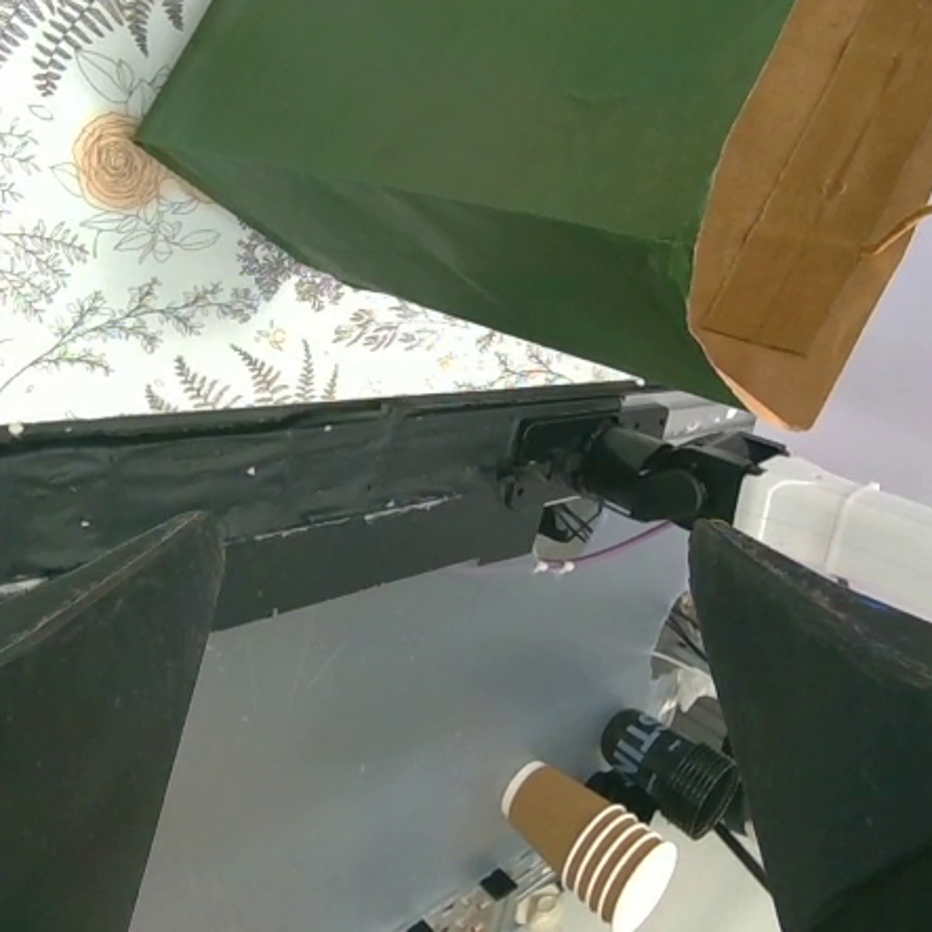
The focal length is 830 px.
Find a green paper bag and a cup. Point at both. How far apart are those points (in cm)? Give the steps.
Green paper bag: at (472, 116), depth ≈ 22.0 cm
Cup: at (613, 863), depth ≈ 70.1 cm
Offset in the image plane ≈ 47.0 cm
Depth offset = 70.1 - 22.0 = 48.1 cm
Straight-line distance = sqrt(offset in the image plane^2 + depth offset^2) = sqrt(47.0^2 + 48.1^2) = 67.3 cm
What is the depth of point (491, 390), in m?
0.570
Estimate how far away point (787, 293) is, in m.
0.275
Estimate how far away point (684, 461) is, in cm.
59.3
